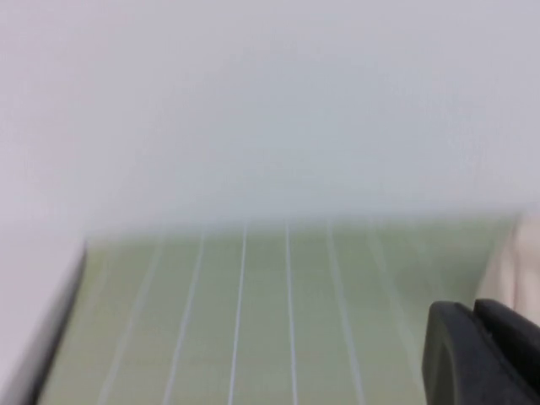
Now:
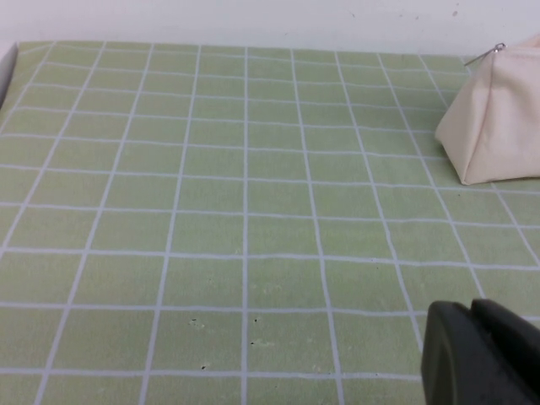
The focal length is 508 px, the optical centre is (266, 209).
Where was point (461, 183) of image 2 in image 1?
hidden
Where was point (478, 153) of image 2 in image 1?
hidden
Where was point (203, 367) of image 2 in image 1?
out of view
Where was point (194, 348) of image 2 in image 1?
out of view
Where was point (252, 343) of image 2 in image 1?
out of view
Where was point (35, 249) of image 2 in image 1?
out of view
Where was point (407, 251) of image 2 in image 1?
out of view
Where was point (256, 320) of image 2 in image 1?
out of view
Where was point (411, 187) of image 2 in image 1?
hidden
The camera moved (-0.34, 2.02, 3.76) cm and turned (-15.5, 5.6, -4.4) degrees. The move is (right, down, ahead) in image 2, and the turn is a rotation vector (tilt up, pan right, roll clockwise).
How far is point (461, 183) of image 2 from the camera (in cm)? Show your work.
Match in image 1: hidden, so can't triangulate
Depth by eye ≈ 41.6 cm
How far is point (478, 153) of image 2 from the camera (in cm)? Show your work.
Match in image 1: hidden, so can't triangulate
Depth by eye ≈ 39.2 cm
